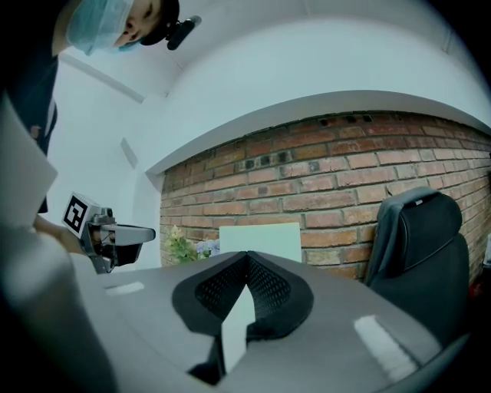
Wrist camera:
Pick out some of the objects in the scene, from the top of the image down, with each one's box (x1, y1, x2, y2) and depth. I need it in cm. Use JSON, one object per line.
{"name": "pale green board", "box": [219, 223, 302, 263], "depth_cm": 29.1}
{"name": "green plant", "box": [164, 226, 202, 263], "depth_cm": 39.1}
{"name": "blue flower", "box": [210, 239, 220, 256], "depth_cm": 36.6}
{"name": "blue flower", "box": [196, 241, 207, 253], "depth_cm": 37.0}

